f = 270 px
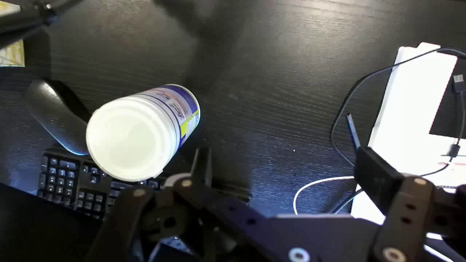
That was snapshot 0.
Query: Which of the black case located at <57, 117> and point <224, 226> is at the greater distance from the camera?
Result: The black case located at <57, 117>.
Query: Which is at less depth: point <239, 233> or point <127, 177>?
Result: Point <239, 233>.
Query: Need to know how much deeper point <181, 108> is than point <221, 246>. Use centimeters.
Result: 30.5 cm.
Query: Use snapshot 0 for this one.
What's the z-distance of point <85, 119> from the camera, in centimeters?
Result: 51.5 cm.
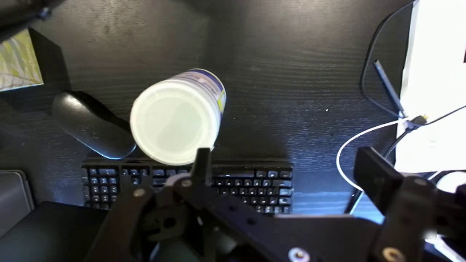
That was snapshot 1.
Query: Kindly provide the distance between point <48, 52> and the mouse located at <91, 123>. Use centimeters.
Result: 16.0 cm.
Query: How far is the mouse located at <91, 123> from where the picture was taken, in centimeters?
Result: 49.9 cm.
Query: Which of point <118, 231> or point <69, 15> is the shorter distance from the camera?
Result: Point <118, 231>.
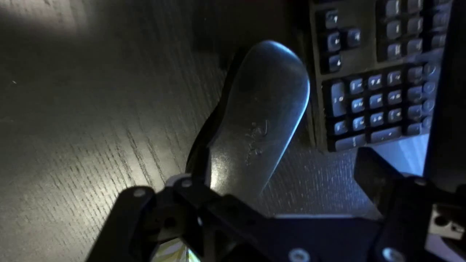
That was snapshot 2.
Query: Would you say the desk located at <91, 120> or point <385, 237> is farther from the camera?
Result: The desk located at <91, 120>.
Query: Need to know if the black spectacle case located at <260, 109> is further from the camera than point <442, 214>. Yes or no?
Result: Yes.
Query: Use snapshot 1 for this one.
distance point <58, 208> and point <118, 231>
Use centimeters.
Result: 50.6 cm.
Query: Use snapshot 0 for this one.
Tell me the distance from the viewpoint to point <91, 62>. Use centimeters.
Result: 51.6 cm.
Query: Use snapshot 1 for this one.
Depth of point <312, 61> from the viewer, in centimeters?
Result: 50.3 cm.
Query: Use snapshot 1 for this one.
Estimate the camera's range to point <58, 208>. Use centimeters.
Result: 49.0 cm.
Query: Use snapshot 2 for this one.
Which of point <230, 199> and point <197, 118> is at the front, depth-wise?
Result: Point <230, 199>.
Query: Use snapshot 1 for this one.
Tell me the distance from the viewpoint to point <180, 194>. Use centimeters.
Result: 10.8 cm.
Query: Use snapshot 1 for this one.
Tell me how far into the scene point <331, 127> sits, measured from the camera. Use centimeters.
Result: 54.3 cm.
